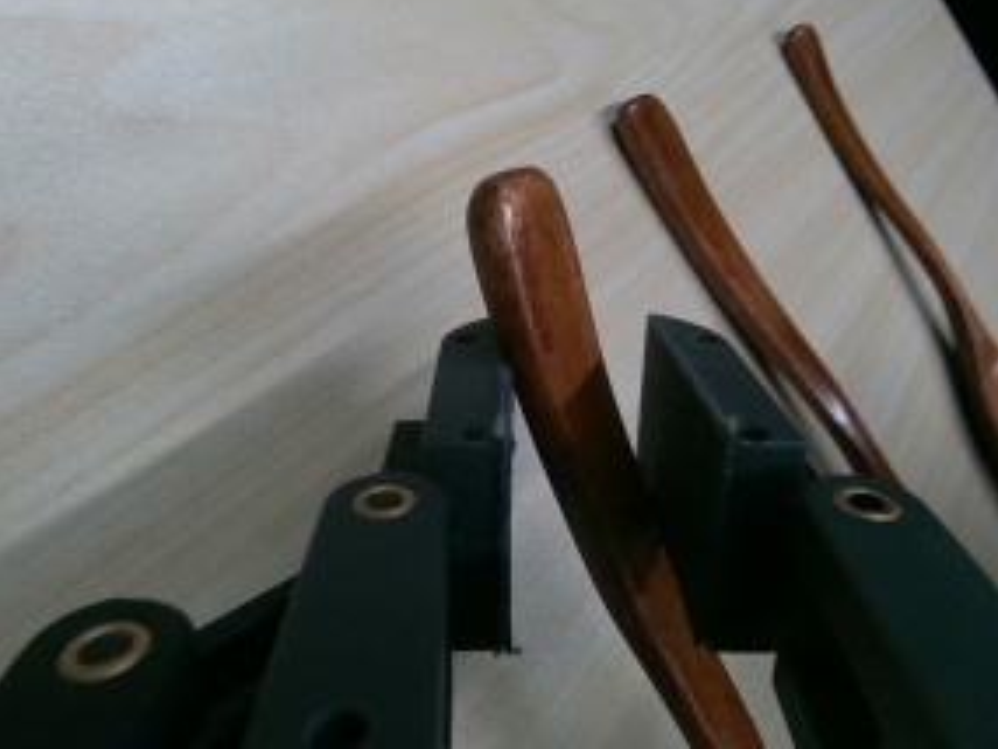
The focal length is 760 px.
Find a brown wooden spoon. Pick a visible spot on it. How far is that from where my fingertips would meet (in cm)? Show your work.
Where the fingertips would meet: pixel (576, 379), depth: about 11.4 cm
Brown wooden spoon: pixel (523, 250), depth: about 8.1 cm
Forward = object depth - fingertip depth = 8.1 - 11.4 = -3.3 cm
Right of the fingertips: about -0.8 cm
Down from the fingertips: about -1.6 cm
Straight-line distance = sqrt(forward^2 + right^2 + down^2) = sqrt((-3.3)^2 + (-0.8)^2 + (-1.6)^2) = 3.8 cm
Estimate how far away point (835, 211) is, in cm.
23.3
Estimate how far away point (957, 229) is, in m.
0.297
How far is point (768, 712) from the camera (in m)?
0.137
